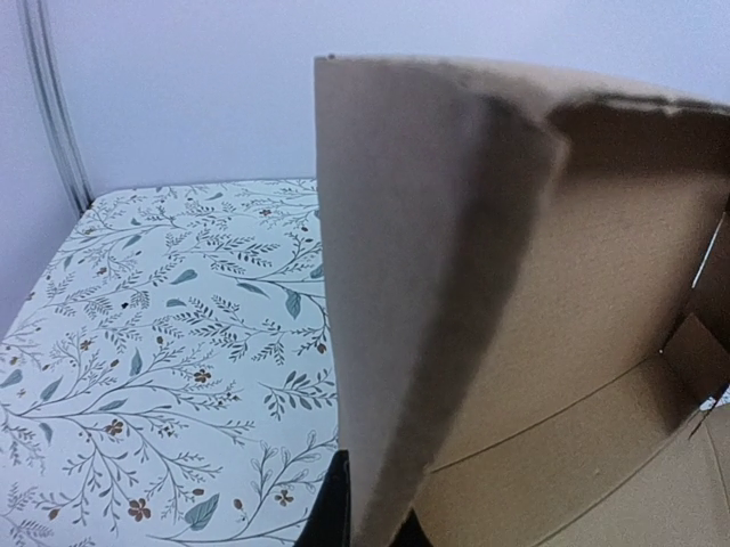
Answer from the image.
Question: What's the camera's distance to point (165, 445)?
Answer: 25.4 cm

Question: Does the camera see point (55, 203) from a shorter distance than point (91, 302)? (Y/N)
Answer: N

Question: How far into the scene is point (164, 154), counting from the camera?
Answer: 51.6 cm

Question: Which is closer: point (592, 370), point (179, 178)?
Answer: Point (592, 370)

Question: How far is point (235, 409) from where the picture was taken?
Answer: 28.5 cm

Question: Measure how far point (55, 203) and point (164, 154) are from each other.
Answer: 19.9 cm

